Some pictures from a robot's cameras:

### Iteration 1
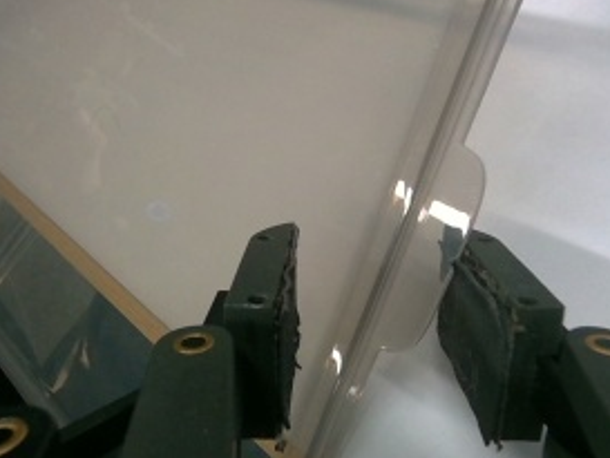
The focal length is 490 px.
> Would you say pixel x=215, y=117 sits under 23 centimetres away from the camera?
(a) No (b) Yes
b
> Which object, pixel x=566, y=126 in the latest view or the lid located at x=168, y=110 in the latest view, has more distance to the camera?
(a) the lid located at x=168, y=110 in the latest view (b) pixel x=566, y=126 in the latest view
a

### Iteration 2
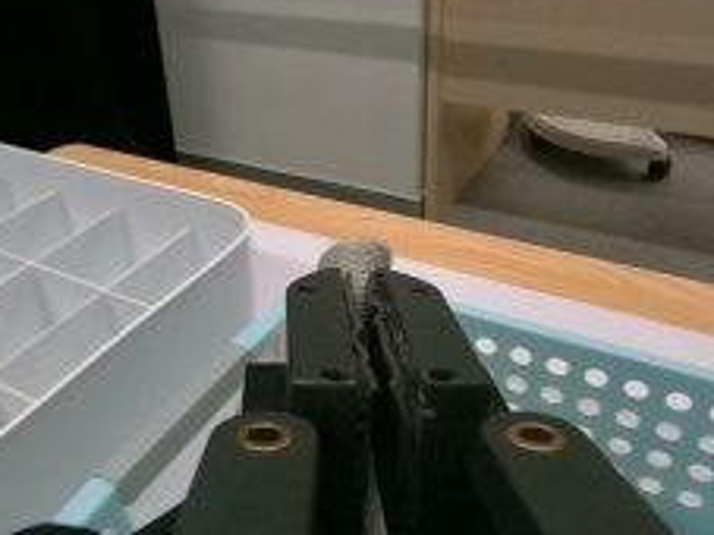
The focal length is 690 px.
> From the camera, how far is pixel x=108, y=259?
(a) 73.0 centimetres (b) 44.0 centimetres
b
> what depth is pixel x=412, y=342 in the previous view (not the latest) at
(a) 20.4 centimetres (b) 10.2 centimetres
b
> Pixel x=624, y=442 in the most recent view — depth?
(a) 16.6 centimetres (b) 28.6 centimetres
b
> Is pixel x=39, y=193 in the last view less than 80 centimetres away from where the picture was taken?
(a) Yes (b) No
a
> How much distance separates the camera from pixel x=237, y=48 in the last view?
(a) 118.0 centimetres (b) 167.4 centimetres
b
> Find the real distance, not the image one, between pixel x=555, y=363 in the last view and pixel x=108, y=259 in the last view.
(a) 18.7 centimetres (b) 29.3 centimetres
b
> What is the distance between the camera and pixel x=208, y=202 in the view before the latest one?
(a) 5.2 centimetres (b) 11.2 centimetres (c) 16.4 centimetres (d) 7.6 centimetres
c
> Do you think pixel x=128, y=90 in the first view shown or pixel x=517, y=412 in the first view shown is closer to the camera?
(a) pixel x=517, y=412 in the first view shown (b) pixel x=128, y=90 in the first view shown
a
